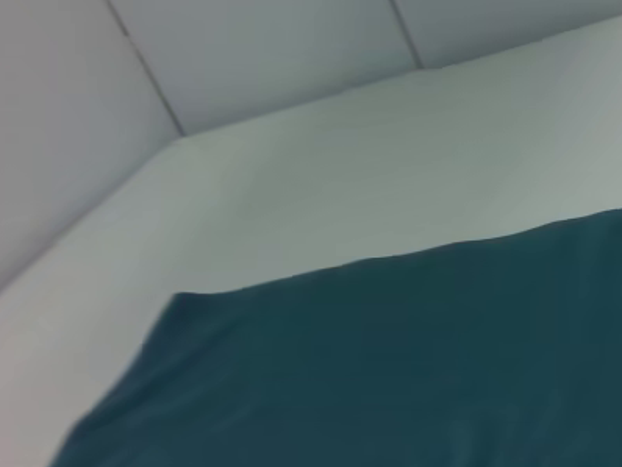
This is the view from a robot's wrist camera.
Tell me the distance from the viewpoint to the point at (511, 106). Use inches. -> 31.7 inches
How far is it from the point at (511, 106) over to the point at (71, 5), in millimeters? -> 587 millimeters
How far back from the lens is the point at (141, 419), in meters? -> 0.620 meters
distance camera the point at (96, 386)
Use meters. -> 0.706 meters
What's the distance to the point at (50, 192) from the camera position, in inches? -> 43.7 inches
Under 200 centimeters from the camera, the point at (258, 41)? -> Yes
